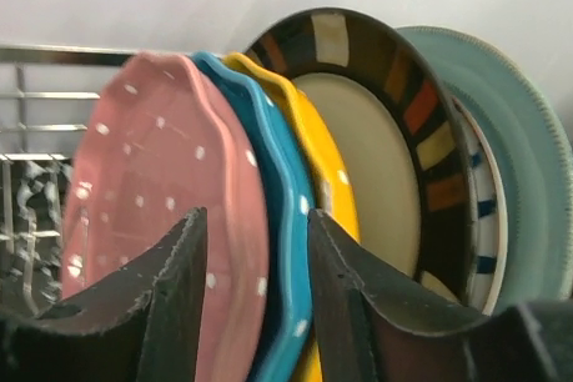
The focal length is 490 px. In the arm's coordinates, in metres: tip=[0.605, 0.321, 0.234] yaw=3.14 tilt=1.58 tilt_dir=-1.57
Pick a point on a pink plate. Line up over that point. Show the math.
Pink plate: at (164, 151)
Where the gripper would land: (230, 269)
Error right in the picture ~ -0.029 m
Error up in the picture ~ 0.059 m
Picture right, in the arm's axes = (cos(yaw), sin(yaw)) = (cos(3.14), sin(3.14)) = (-1.000, 0.002)
Picture up, in the arm's axes = (-sin(yaw), cos(yaw)) = (-0.002, -1.000)
Move = error right * picture right + error up * picture up = -0.029 * (-1.000, 0.002) + 0.059 * (-0.002, -1.000) = (0.029, -0.059) m
Goal = tip + move = (0.605, 0.321) + (0.029, -0.059) = (0.634, 0.262) m
Distance to move = sqrt(0.029**2 + (-0.059)**2) = 0.066 m
Lined up before the move (within 0.02 m)? 0.066 >= 0.02, so no
